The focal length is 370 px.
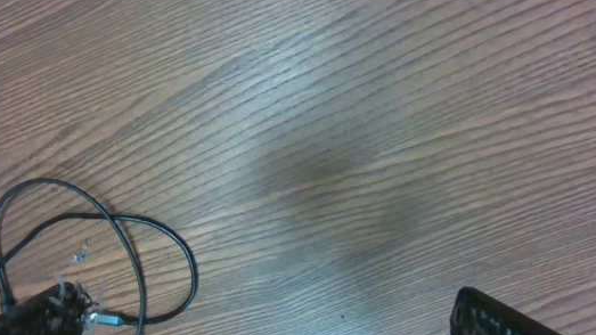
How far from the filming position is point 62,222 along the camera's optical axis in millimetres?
324

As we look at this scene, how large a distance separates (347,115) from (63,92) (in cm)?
25.0

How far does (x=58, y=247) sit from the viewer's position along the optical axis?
32.6cm

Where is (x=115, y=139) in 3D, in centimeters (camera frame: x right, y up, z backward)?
(-16.2, 2.5, -31.7)

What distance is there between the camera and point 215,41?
0.309m

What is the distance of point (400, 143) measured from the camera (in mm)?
316

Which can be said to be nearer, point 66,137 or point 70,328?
point 70,328

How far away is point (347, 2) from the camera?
1.003 feet

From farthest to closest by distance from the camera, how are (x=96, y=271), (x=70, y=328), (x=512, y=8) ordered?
(x=96, y=271) → (x=512, y=8) → (x=70, y=328)

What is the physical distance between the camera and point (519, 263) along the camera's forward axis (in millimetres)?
325

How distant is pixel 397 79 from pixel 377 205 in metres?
0.107

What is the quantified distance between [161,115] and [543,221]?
337mm

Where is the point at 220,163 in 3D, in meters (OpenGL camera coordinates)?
(-0.068, 0.003, -0.318)

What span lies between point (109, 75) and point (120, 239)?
0.482 ft

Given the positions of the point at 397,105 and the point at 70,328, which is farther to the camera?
the point at 397,105

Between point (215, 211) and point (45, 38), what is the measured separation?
0.704ft

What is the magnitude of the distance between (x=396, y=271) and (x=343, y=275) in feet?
0.149

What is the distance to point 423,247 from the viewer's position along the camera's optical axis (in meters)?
0.324

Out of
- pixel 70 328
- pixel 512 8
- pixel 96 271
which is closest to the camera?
pixel 70 328

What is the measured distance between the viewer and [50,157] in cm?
31.9

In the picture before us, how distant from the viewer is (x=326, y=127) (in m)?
0.315

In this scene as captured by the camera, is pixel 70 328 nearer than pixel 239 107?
Yes

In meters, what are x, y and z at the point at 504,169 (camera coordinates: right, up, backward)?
(0.171, -0.001, -0.318)
